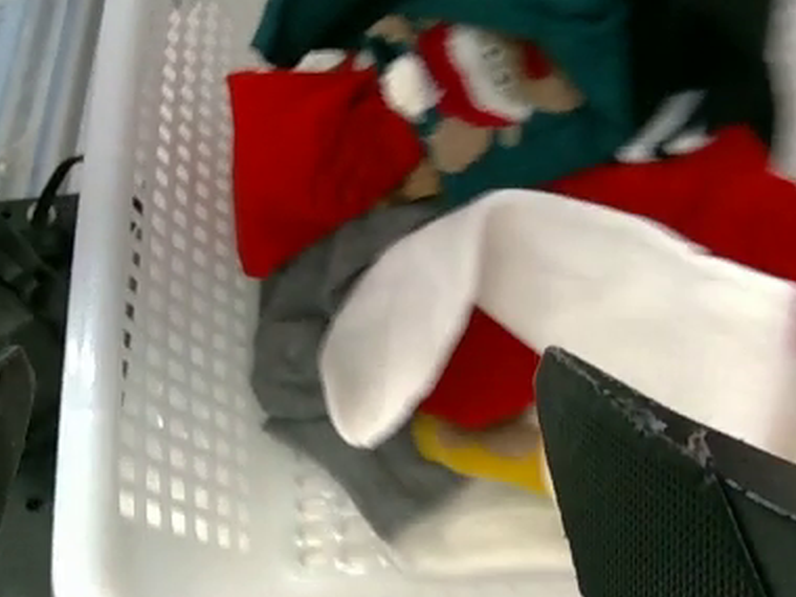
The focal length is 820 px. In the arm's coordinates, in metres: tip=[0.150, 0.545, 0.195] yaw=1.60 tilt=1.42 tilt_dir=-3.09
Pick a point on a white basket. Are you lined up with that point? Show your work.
White basket: at (210, 551)
Going straight down, the gripper lands at: (366, 556)
Gap right in the image ≈ -0.049 m
Gap up in the image ≈ -0.004 m
Image right, in the arm's axes = (cos(yaw), sin(yaw)) = (cos(1.60), sin(1.60)) = (-0.029, 1.000)
Image up, in the arm's axes = (-sin(yaw), cos(yaw)) = (-1.000, -0.029)
Move = gap right * image right + gap up * image up = -0.049 * (-0.029, 1.000) + (-0.004) * (-1.000, -0.029) = (0.005, -0.049) m
Target = tip + move = (0.150, 0.545) + (0.005, -0.049) = (0.155, 0.496) m
Distance to move = sqrt(0.005^2 + (-0.049)^2) = 0.049 m
Lined up (within 0.02 m)? 0.049 >= 0.02, so no
